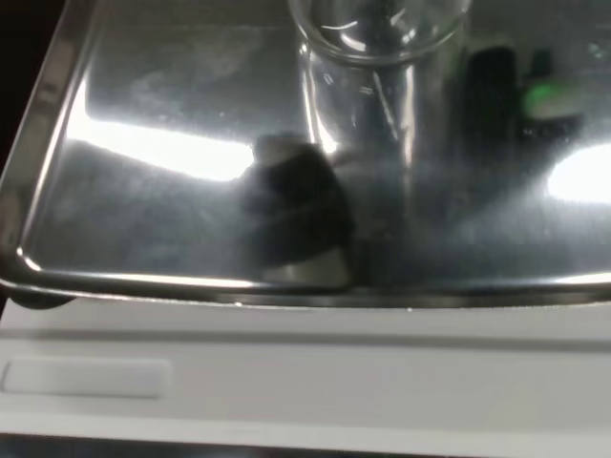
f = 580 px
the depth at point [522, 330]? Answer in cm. 12.8 cm.
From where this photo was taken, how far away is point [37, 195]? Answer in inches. 5.6 in.
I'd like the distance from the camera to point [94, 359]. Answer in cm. 13.6 cm.
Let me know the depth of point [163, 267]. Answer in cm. 13.0 cm.
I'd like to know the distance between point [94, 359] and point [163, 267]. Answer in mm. 29 mm.
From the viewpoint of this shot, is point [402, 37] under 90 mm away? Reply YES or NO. NO.
